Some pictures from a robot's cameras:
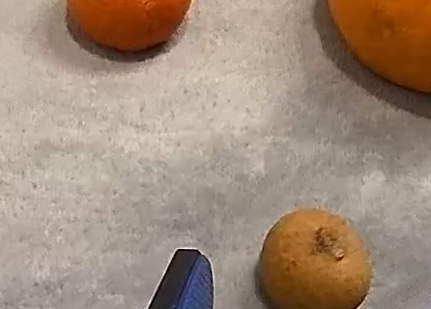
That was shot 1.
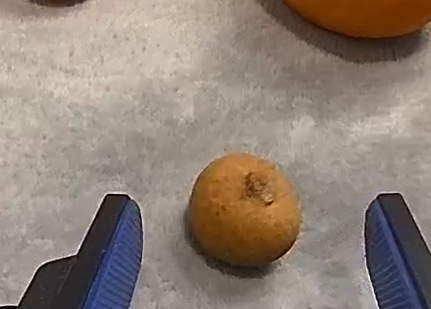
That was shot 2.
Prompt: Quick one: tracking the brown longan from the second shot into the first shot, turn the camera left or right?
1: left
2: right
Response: 2

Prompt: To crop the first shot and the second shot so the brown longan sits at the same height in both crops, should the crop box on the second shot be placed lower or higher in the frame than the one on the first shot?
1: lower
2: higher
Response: 2

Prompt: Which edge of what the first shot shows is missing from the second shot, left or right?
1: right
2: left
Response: 2

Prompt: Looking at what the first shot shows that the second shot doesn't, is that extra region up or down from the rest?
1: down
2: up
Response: 2

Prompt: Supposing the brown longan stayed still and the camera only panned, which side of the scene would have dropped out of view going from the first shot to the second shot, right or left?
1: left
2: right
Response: 1

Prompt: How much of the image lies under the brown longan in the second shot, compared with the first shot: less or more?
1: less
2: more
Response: 2

